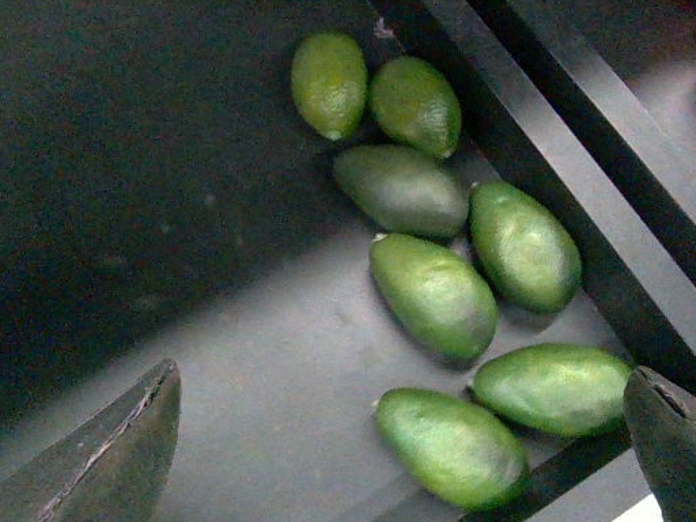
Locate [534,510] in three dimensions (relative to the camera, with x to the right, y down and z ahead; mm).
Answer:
(99, 132, 283)

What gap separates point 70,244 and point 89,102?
116 mm

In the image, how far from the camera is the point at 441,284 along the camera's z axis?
326 mm

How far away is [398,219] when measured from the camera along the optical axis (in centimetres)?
35.1

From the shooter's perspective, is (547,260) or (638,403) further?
(547,260)

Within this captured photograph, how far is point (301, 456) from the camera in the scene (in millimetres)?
357

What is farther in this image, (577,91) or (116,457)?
(577,91)

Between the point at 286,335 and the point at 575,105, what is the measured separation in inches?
9.61

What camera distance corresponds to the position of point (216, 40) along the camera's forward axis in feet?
1.430

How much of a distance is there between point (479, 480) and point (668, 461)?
231 millimetres

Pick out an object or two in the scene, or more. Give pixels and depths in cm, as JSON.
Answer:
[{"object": "avocados", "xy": [435, 294], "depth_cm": 32.5}, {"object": "black bin", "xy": [87, 133], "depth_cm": 42.0}]

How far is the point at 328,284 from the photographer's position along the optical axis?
38.4 cm

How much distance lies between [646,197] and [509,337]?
0.411 ft

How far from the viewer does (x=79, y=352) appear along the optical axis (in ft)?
1.230

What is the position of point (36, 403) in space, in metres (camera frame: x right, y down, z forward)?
(-0.211, 0.096, 0.367)

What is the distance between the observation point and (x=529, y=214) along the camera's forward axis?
337 mm

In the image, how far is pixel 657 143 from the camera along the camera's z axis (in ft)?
1.060

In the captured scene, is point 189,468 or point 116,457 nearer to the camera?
point 116,457
